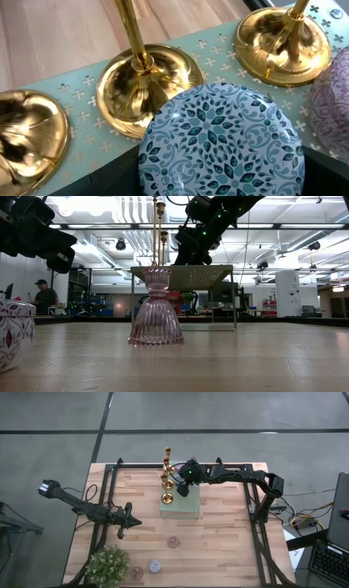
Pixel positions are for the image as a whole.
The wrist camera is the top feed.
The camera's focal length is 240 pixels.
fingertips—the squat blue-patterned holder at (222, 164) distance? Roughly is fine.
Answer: approximately 0.03 m
